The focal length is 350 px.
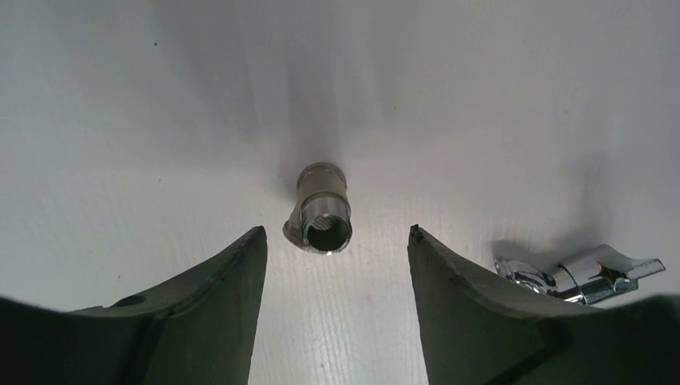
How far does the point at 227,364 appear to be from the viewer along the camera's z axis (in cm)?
9.5

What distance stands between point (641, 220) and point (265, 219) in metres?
0.229

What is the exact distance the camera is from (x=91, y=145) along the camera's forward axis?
0.522 feet

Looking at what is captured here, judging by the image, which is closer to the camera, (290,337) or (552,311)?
(552,311)

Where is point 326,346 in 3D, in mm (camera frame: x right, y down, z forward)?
(-10, 99, 223)

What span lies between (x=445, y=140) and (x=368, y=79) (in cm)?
5.1

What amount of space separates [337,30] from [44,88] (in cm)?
13.0

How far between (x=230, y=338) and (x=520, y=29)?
177 mm

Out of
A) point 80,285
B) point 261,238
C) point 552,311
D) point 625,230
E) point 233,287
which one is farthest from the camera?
point 625,230

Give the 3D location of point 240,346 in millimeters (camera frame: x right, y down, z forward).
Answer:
(-32, 48, 108)

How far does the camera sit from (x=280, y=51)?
0.502ft

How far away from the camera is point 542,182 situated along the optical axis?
0.194 metres

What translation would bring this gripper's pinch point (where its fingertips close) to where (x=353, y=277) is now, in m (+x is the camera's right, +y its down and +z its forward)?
(0.008, 0.032, 0.055)

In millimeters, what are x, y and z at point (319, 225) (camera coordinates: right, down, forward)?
(-9, 12, 135)

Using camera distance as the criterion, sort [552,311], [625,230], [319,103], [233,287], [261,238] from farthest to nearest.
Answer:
[625,230], [319,103], [261,238], [233,287], [552,311]

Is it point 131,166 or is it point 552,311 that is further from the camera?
point 131,166

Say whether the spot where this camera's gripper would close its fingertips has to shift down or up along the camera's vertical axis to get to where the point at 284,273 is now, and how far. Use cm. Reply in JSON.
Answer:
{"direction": "down", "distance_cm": 2.8}

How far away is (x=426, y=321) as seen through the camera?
117mm

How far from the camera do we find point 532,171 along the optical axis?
19.0cm

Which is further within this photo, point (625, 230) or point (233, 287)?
point (625, 230)

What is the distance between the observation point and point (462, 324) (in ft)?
0.271

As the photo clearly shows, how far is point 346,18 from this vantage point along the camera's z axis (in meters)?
0.151

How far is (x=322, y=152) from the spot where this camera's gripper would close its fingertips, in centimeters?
4.6

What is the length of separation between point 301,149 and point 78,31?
10.4 centimetres

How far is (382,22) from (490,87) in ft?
0.205

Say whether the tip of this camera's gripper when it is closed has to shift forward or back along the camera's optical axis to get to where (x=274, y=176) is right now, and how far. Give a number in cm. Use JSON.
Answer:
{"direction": "forward", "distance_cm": 2.5}

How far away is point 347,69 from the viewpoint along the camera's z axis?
0.159 m
